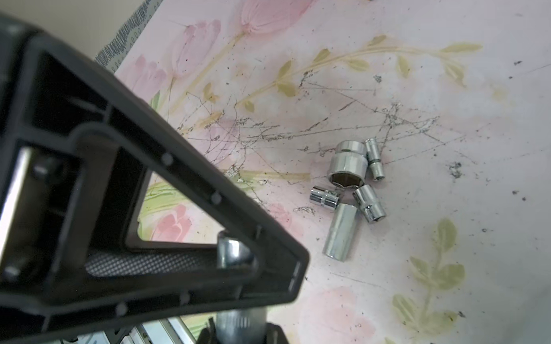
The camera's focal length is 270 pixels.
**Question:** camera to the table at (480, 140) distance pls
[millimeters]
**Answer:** 250 mm

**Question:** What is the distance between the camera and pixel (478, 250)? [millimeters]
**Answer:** 224 mm

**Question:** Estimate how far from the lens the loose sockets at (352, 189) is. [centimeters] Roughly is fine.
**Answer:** 27 cm

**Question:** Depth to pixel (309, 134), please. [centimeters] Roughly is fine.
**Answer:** 30 cm

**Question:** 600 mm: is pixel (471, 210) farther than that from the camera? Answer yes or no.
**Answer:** No

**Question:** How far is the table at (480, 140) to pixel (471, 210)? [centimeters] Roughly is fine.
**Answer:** 6 cm

